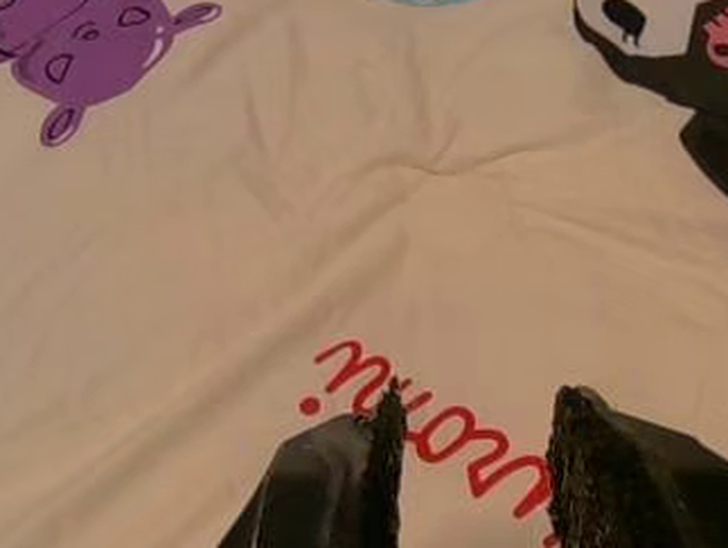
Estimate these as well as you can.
Out of the spot at pixel x=557, y=25 and the spot at pixel x=557, y=447, the one further from the camera is the spot at pixel x=557, y=25.
As the crow flies, the spot at pixel x=629, y=357 to the spot at pixel x=699, y=43 is 124 mm.
The straight-line distance between the spot at pixel x=291, y=86 and the spot at pixel x=321, y=215 is 60 mm.
For the spot at pixel x=291, y=86 versus the spot at pixel x=697, y=215, the deeper object is the spot at pixel x=291, y=86.
Measured in 3D, the distance from the spot at pixel x=557, y=447 to the spot at pixel x=697, y=215 is 193 mm.
Relative to the camera, the spot at pixel x=699, y=43 sits at a depth of 323 mm.
The camera is separated from the spot at pixel x=321, y=215 by 313 mm.
